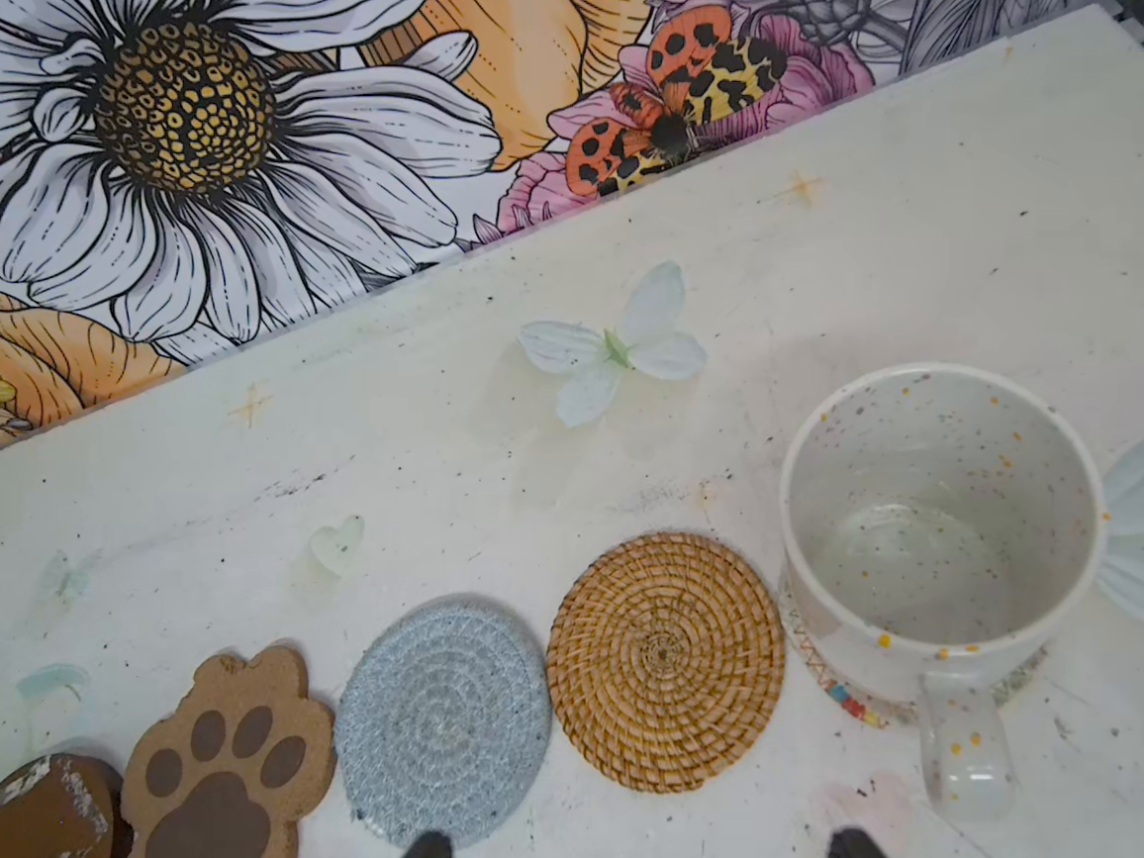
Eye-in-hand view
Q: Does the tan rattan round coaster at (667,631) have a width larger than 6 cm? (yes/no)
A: yes
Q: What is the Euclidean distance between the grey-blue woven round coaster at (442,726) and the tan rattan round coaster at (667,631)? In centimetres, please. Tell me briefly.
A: 11.0 cm or so.
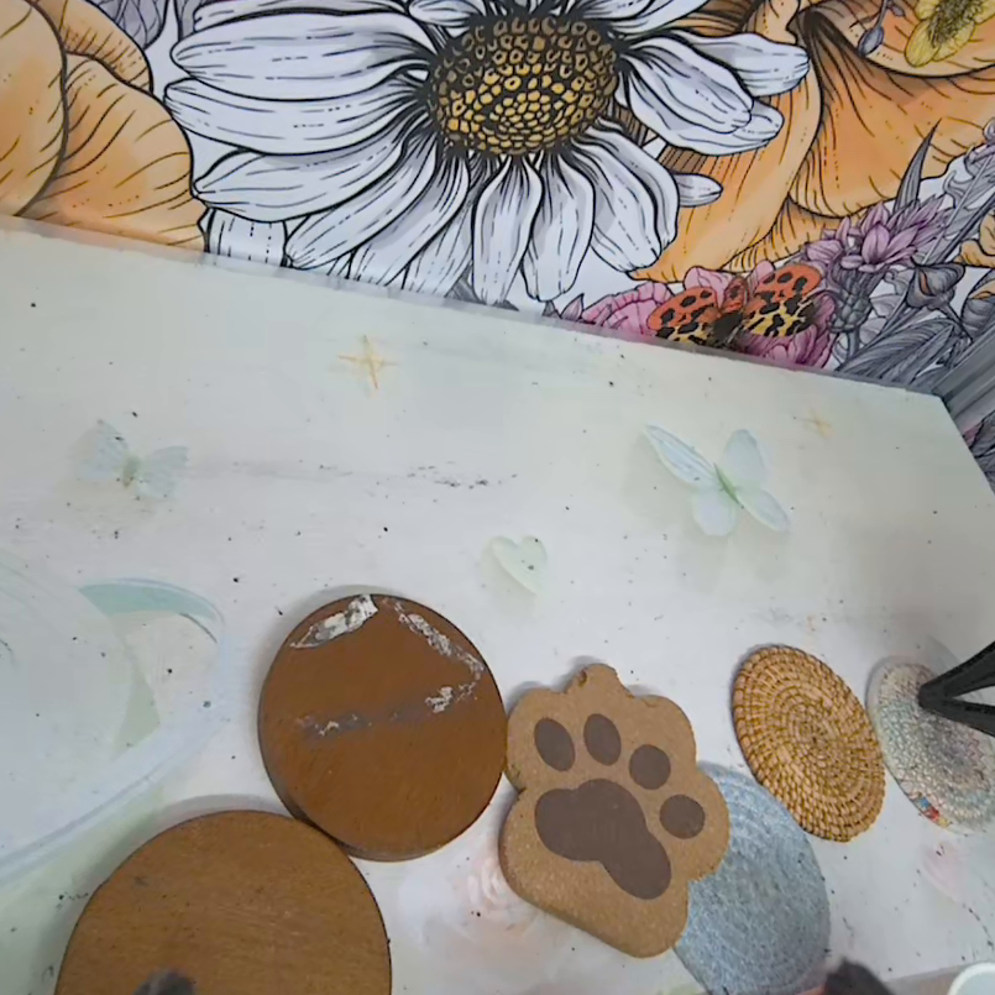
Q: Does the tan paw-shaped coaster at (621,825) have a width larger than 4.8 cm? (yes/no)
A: yes
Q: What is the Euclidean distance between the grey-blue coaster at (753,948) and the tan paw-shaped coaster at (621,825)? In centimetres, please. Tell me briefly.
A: 8.6 cm or so.
